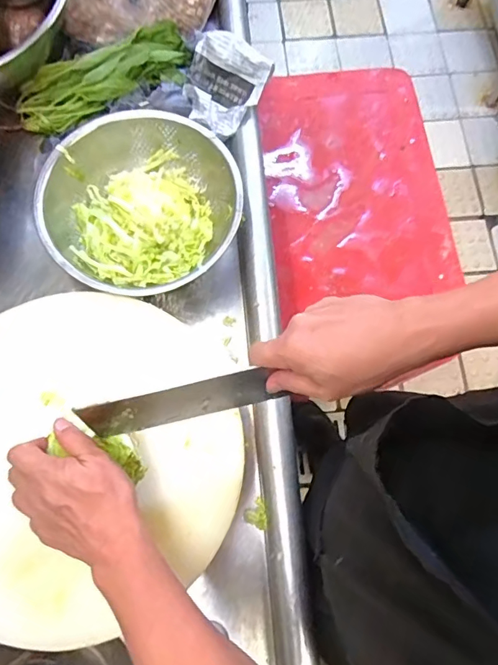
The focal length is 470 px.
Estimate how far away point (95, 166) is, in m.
0.576
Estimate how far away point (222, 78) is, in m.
0.646
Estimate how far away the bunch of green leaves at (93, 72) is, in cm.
69.9
